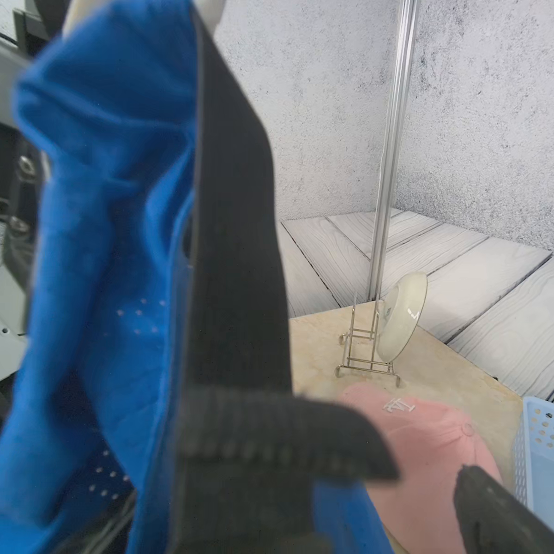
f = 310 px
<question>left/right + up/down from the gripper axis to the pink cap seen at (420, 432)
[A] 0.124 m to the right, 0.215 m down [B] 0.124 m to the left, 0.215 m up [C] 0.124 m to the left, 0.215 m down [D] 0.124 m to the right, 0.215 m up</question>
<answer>A</answer>
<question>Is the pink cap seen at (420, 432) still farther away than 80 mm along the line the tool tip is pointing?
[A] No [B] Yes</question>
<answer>B</answer>
